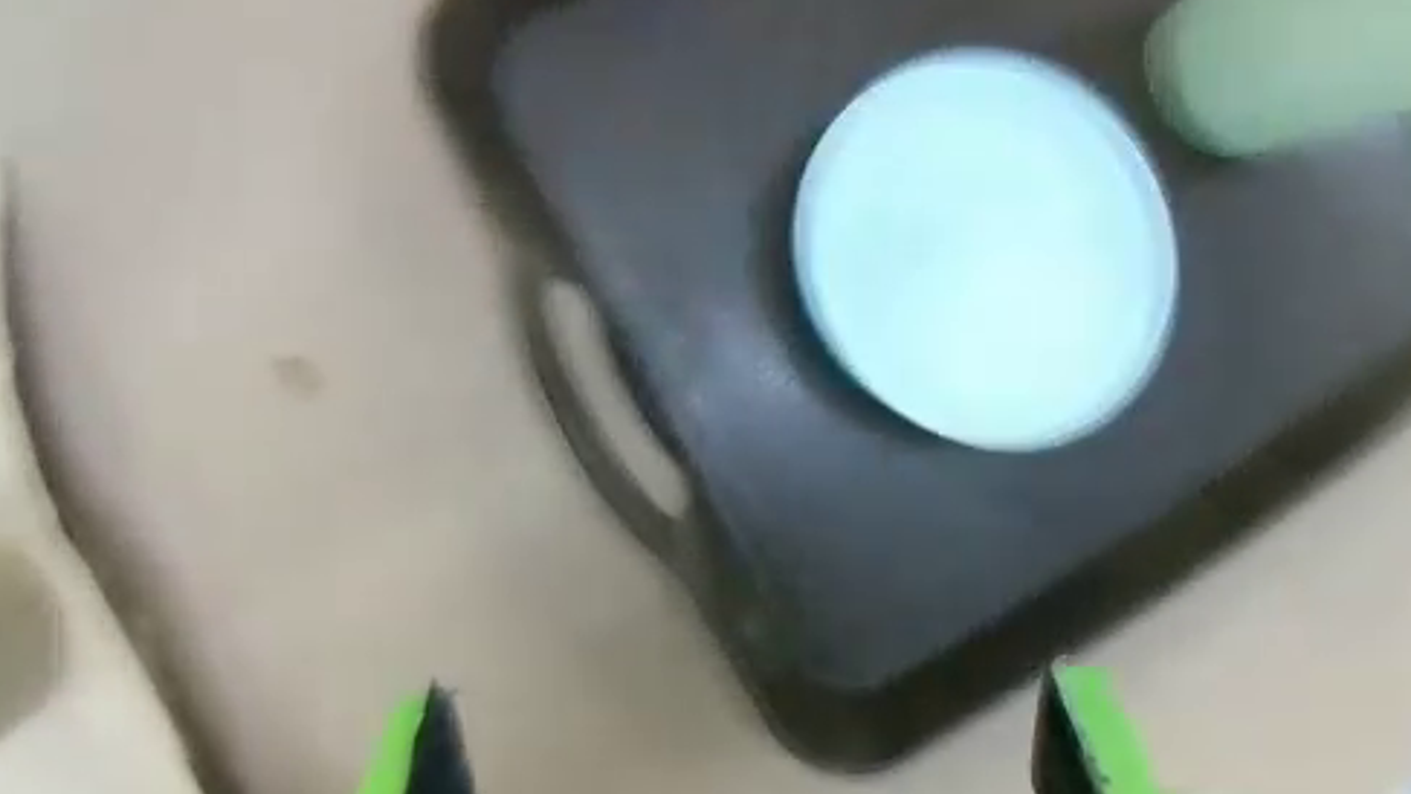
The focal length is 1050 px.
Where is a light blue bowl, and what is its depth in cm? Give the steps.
Pixel: (983, 230)
Edge pixels: (840, 114), (1143, 387)
Apparent size = √((1143 - 840)² + (387 - 114)²) = 408 px
Physical size ≈ 12.3 cm
Distance = focal length · physical size / apparent size = 1050 · 12.3 / 408 = 31.7 cm
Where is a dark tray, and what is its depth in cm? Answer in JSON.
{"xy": [644, 70], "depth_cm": 34.0}
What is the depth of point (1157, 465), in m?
0.373
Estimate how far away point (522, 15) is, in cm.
32.6
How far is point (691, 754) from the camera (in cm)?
33.9
